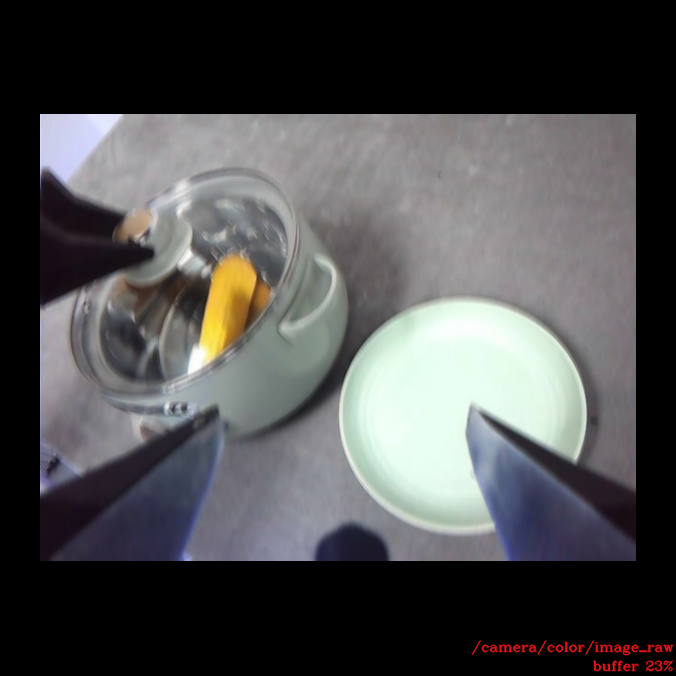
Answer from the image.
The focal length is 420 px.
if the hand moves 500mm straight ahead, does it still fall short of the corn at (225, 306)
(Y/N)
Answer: N
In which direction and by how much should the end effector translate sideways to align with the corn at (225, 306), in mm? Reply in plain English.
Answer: Approximately 116mm left.
